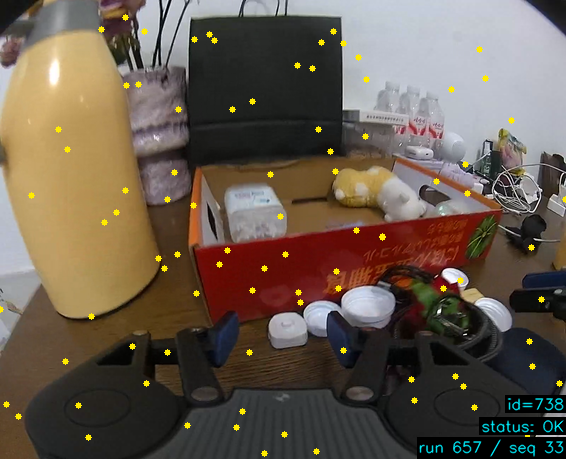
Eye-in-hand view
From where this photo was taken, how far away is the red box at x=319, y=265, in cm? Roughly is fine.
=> About 18 centimetres.
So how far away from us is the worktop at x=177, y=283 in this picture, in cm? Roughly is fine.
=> About 23 centimetres.
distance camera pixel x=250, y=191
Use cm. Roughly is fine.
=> About 31 centimetres.
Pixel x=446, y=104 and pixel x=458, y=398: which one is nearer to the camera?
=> Pixel x=458, y=398.
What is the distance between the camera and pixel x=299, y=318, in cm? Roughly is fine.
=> About 18 centimetres.
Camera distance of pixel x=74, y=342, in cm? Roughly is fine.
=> About 16 centimetres.
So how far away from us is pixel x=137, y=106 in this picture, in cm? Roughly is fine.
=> About 30 centimetres.
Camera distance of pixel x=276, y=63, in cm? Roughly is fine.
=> About 33 centimetres.
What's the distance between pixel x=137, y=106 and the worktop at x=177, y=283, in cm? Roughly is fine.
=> About 29 centimetres.
